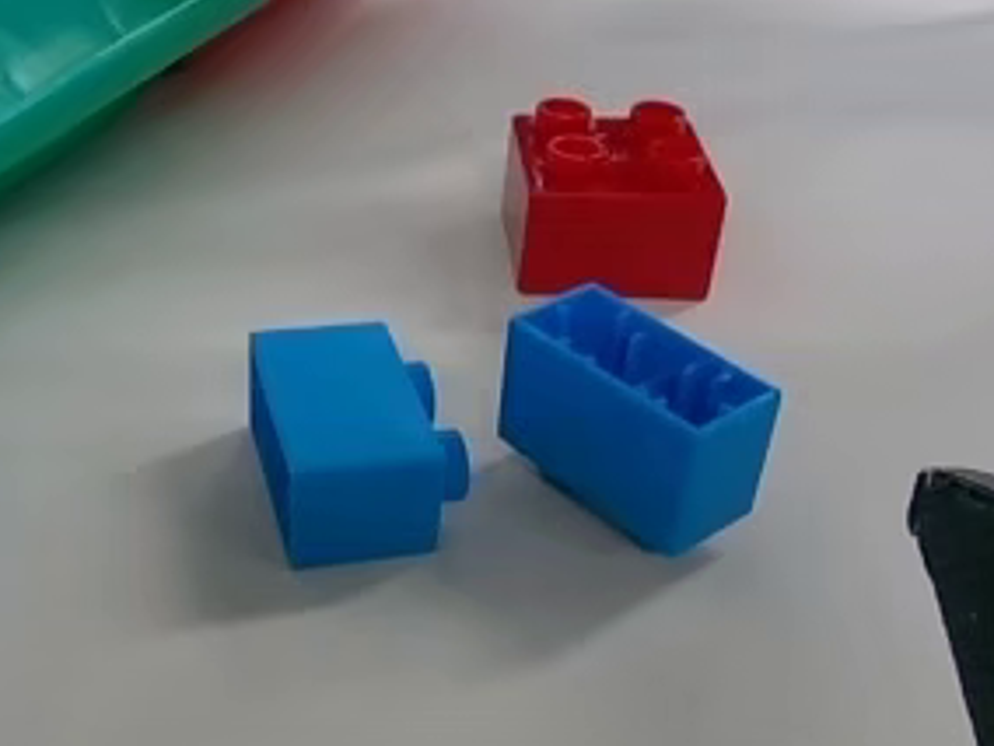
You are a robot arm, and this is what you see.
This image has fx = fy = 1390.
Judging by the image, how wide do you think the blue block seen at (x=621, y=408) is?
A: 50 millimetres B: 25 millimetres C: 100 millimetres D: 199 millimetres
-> B: 25 millimetres
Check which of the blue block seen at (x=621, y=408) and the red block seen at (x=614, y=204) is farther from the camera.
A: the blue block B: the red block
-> B: the red block
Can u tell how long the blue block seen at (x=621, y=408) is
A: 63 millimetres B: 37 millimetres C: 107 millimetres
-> B: 37 millimetres
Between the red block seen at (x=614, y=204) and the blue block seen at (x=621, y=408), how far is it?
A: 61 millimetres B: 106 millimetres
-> A: 61 millimetres
